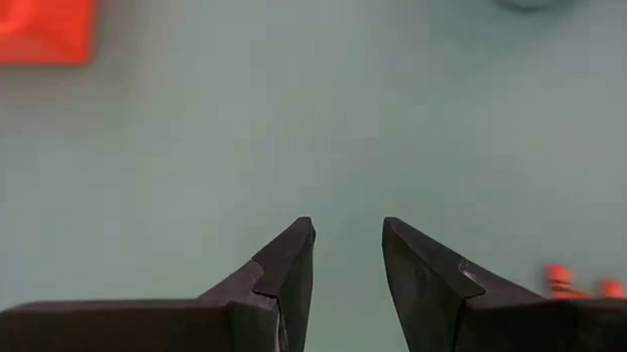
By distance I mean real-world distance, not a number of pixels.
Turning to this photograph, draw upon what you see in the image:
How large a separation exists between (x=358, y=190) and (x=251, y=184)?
6.2cm

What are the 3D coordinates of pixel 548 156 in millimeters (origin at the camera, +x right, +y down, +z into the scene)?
(143, -12, 195)

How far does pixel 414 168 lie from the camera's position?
0.193 metres

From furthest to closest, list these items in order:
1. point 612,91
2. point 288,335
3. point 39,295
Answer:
point 612,91, point 39,295, point 288,335

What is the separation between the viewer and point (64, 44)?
0.180 m

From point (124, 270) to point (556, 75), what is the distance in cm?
28.5

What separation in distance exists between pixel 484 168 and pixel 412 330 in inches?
5.64

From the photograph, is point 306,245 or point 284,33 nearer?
point 306,245

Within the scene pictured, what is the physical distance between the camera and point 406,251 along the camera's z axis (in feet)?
0.272

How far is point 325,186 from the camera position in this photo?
19.0 cm

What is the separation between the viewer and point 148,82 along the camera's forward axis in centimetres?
19.9

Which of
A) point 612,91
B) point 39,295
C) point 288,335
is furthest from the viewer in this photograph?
point 612,91

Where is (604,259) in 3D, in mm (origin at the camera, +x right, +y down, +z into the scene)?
(169, 49, 187)

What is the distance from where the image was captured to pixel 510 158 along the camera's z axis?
0.639 feet

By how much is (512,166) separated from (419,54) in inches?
3.51

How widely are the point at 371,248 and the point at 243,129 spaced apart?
102mm

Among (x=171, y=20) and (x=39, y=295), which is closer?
(x=39, y=295)

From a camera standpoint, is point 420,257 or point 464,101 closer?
point 420,257

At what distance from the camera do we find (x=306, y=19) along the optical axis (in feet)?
0.680

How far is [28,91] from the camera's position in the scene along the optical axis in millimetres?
197

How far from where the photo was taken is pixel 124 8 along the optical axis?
207 millimetres

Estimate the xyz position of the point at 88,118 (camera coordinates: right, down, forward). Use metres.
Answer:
(-0.134, -0.034, 0.195)
